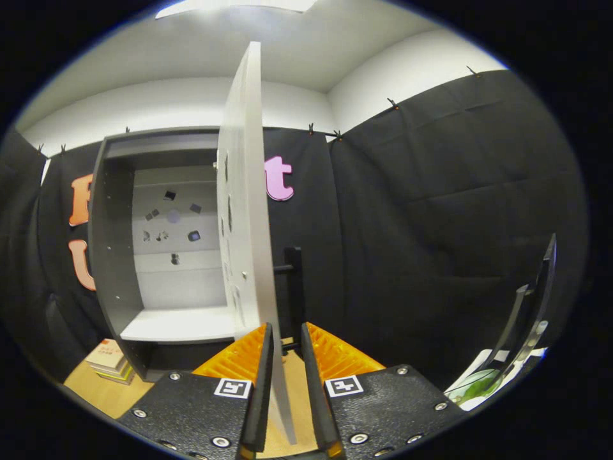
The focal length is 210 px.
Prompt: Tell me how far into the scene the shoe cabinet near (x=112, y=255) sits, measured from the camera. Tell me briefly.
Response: 394 millimetres or so.

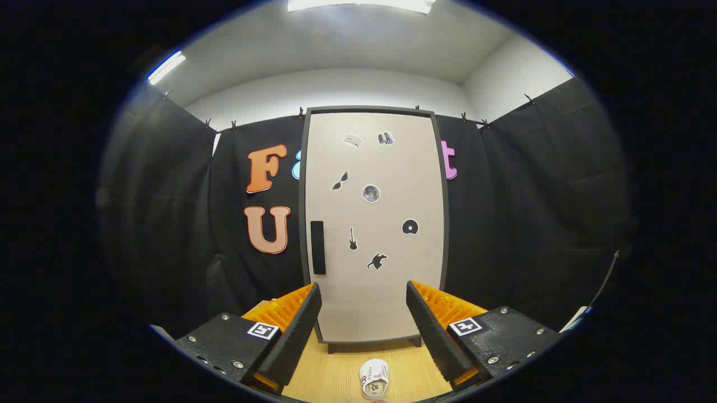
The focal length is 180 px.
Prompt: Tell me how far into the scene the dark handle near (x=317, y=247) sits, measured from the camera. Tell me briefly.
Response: 391 millimetres or so.

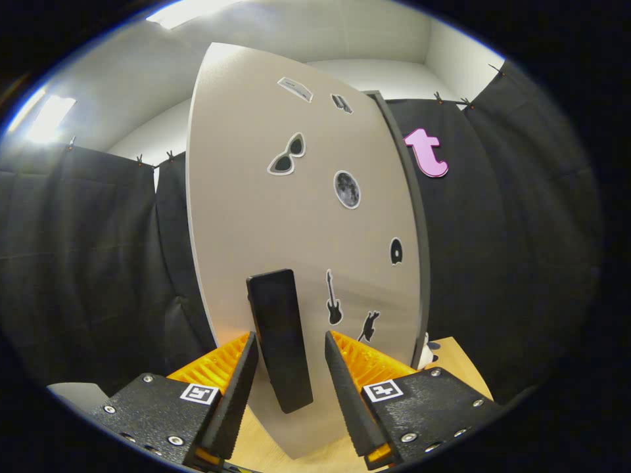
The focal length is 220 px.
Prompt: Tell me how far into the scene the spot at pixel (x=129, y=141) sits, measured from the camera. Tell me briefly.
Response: 1368 millimetres or so.

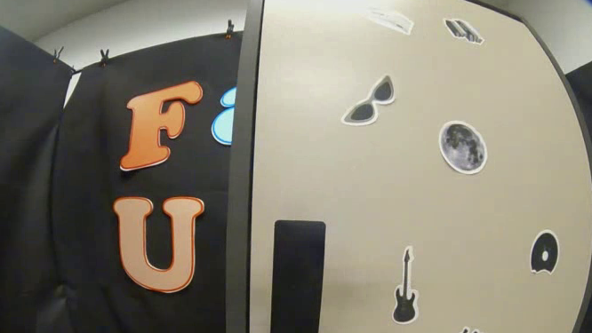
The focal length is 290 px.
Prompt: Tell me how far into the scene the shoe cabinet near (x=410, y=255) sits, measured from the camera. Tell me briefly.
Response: 184 millimetres or so.

